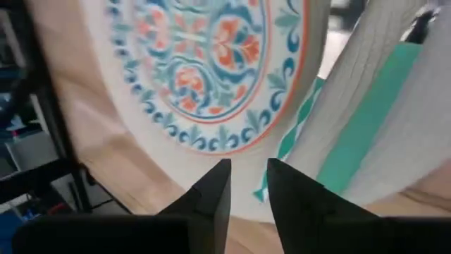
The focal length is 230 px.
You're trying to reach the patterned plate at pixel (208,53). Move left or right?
left
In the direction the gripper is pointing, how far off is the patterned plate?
98 mm
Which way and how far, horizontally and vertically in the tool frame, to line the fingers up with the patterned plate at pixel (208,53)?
left: 25 mm, up: 48 mm
